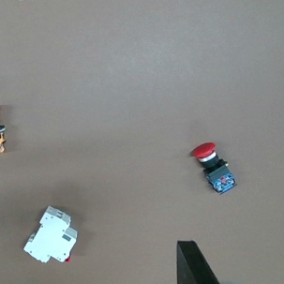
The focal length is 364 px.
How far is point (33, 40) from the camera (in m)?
0.597
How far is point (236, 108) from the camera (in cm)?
59.7
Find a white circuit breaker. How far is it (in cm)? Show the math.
Location: (53, 235)
Opposite edges: (41, 260), (68, 215)
Size in pixels = √((68 - 41)² + (260 - 215)²) = 52 px
Real size ≈ 8.3 cm
Depth = focal length · real size / size in pixels = 364 · 8.3 / 52 = 58.1 cm
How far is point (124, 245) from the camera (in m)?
0.616
